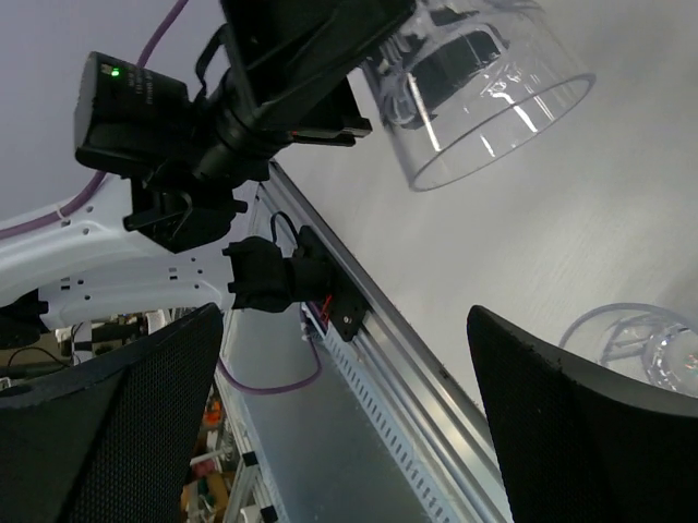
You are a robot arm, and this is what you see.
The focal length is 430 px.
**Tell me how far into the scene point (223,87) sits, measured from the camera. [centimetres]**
Approx. 25.5 cm

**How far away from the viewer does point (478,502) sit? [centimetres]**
Approx. 39.2 cm

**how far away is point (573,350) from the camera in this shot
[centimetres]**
Approx. 31.6 cm

